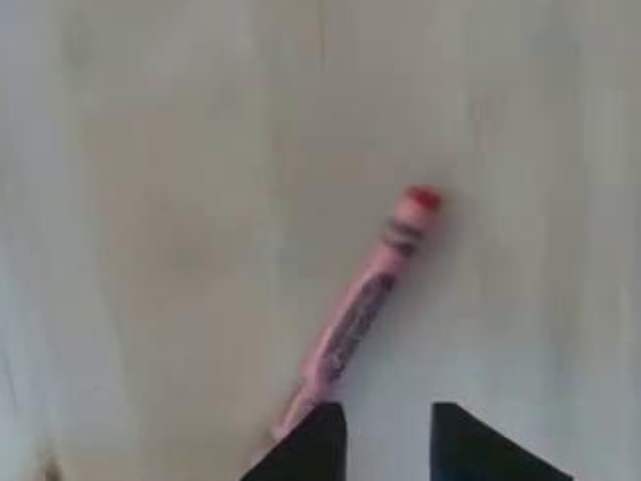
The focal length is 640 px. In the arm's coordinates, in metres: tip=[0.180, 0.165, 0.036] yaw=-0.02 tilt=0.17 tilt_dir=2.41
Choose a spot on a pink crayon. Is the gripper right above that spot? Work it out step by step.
Pink crayon: pixel (361, 319)
Going straight down, the gripper lands at: (403, 354)
Error right in the image ≈ -0.010 m
Error up in the image ≈ 0.009 m
Image right, in the arm's axes = (cos(yaw), sin(yaw)) = (cos(-0.02), sin(-0.02)) = (1.000, -0.020)
Image up, in the arm's axes = (-sin(yaw), cos(yaw)) = (0.020, 1.000)
Move = error right · image right + error up · image up = -0.010 · (1.000, -0.020) + 0.009 · (0.020, 1.000) = (-0.010, 0.009) m
New position = tip + move = (0.180, 0.165) + (-0.010, 0.009) = (0.170, 0.174) m
Distance to move = √((-0.010)² + 0.009²) = 0.013 m
Lined up (within 0.02 m)? 0.013 < 0.02, so yes
